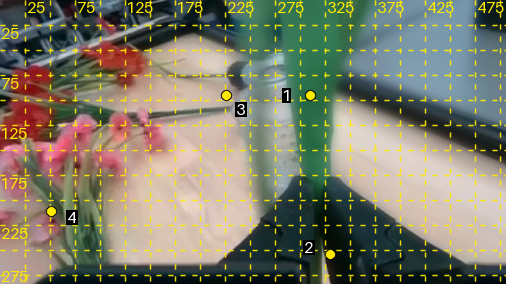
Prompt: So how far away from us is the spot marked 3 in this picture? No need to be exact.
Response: 39 cm

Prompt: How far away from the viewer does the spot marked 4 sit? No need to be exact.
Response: 30 cm

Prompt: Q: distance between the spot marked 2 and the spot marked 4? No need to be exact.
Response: 28 cm

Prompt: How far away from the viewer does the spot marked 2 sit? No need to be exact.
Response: 9 cm

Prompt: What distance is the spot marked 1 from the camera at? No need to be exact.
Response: 10 cm

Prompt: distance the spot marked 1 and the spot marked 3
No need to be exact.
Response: 30 cm

